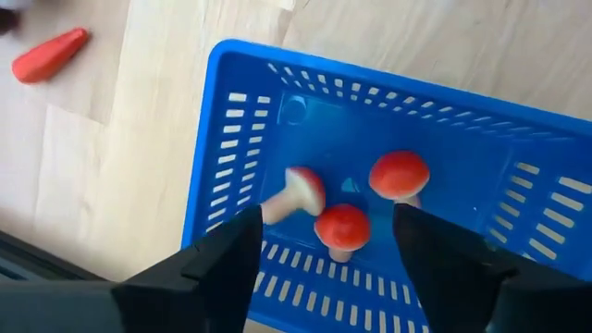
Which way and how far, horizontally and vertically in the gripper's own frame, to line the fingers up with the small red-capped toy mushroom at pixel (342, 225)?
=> Move 0.012m right and 0.021m down.
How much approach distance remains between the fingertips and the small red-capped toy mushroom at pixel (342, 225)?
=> Close to 0.033m.
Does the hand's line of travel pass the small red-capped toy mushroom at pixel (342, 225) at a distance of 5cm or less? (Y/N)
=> Y
